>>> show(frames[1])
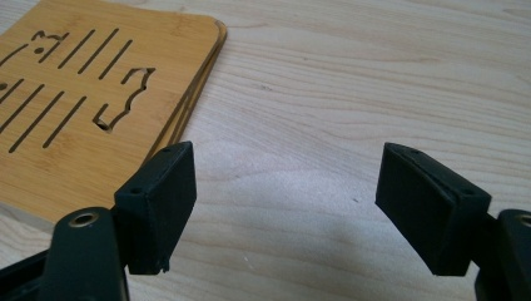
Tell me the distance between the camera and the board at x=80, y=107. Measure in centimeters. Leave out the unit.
15.3
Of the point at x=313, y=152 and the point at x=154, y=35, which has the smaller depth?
point at x=313, y=152
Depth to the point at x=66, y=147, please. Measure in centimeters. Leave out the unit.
14.1
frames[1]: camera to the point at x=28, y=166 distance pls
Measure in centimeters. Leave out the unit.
13.7
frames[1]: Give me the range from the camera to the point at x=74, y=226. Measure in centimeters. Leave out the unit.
6.1
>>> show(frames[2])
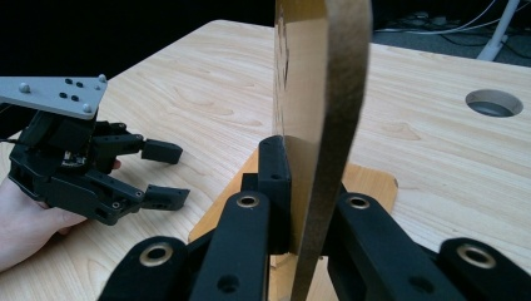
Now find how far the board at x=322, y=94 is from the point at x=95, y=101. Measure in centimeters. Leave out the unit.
21.1
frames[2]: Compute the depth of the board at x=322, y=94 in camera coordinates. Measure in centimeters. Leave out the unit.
4.2
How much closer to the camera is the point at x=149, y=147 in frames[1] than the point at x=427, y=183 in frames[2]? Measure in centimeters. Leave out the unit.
9.9
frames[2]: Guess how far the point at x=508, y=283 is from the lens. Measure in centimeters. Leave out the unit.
5.0
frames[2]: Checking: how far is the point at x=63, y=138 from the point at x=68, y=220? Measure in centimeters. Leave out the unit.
7.1
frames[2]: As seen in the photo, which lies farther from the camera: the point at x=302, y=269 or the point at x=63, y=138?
point at x=63, y=138
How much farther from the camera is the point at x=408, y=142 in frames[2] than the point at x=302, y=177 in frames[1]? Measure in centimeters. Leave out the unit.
13.7
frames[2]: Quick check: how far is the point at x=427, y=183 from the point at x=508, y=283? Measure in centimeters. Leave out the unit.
21.2
